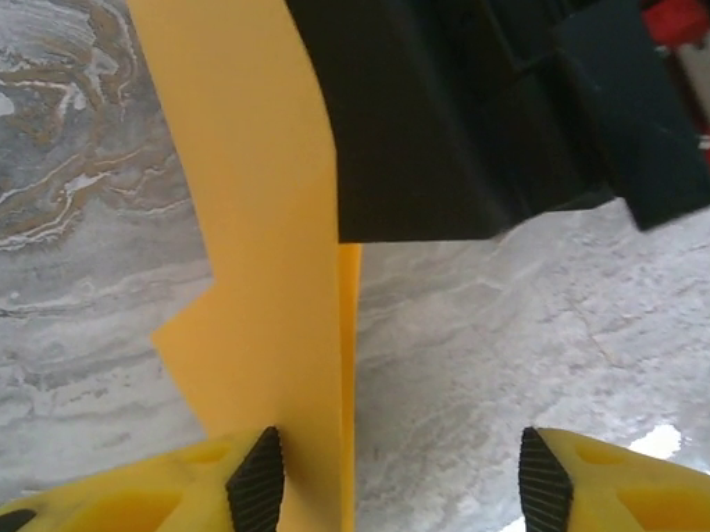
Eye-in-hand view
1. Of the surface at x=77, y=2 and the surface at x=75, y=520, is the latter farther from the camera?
No
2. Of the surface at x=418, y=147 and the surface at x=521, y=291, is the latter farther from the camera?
Yes
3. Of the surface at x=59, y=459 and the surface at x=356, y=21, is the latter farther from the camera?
No
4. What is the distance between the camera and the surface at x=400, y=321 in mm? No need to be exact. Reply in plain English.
The surface at x=400, y=321 sits about 143 mm away.
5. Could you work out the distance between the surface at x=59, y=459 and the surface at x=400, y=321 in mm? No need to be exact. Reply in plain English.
Straight line: 89 mm.
